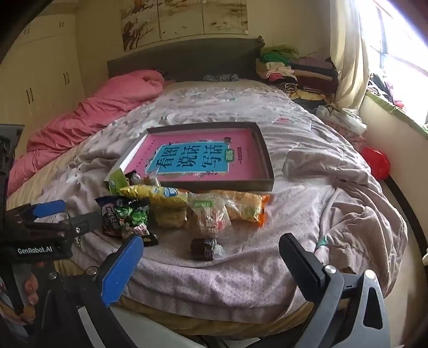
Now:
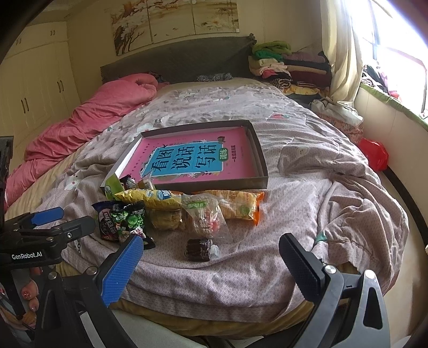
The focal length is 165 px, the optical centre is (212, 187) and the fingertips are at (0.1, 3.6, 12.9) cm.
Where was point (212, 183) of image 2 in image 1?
[217, 183]
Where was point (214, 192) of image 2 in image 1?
[221, 192]
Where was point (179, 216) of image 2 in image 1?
[184, 215]
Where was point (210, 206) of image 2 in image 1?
[217, 206]
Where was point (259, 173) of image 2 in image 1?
[264, 175]
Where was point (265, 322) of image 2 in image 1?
[265, 323]
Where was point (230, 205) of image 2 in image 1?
[235, 206]
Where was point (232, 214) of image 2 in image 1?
[237, 215]
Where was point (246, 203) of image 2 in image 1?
[252, 205]
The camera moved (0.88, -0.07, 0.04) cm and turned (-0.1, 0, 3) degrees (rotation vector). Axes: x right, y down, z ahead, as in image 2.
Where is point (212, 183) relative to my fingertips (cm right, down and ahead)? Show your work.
In image 1: (217, 183)
Lens distortion: small
Without the rotation = (217, 183) rotated by (0.1, 0, -3) degrees = (217, 182)
Parallax in x = 217 - 212 = 5 px, too small to triangulate
Estimated depth ≈ 23.8 cm
Right of the camera = (x - centre x) * depth / focal length = (212 - 212) * 23.8 / 165 = 0.0 cm
Down from the camera = (y - centre y) * depth / focal length = (183 - 187) * 23.8 / 165 = -0.6 cm
From the fingertips = (right, down, depth) - fingertips = (0.0, -0.6, 23.8) - (0.1, 3.6, 12.9) = (-0.1, -4.2, 10.9) cm
Between the fingers? no
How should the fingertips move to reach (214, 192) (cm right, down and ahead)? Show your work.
In image 1: (221, 192)
Lens distortion: small
Without the rotation = (221, 192) rotated by (0.1, 0, -3) degrees = (221, 191)
Parallax in x = 221 - 214 = 7 px, too small to triangulate
Estimated depth ≈ 22.7 cm
Right of the camera ≈ 0.4 cm
Down from the camera ≈ 0.8 cm
From the fingertips = (right, down, depth) - fingertips = (0.4, 0.8, 22.7) - (0.1, 3.6, 12.9) = (0.3, -2.8, 9.8) cm
Between the fingers? no
